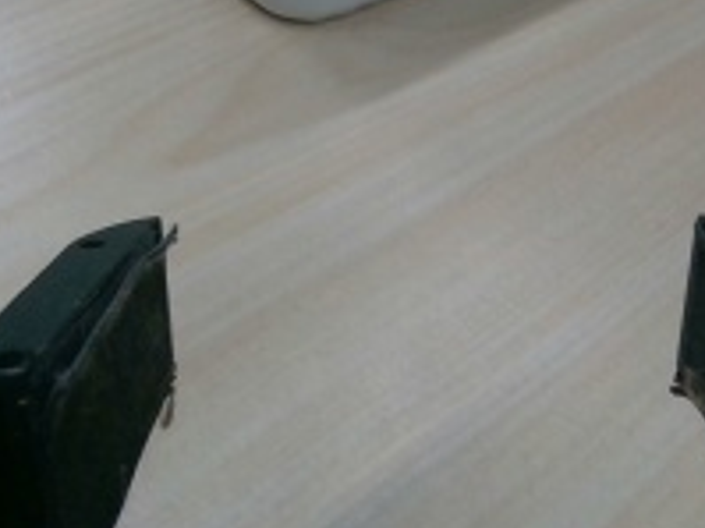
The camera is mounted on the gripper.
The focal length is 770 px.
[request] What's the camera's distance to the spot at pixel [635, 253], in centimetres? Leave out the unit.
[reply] 19.4
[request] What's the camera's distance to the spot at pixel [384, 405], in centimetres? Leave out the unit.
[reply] 16.6
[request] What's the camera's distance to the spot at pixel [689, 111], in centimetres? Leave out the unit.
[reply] 22.8
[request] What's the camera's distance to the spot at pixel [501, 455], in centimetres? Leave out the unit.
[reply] 16.0
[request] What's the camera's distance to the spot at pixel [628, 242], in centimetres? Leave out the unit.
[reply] 19.6
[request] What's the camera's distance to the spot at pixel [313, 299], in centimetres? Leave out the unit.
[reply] 18.1
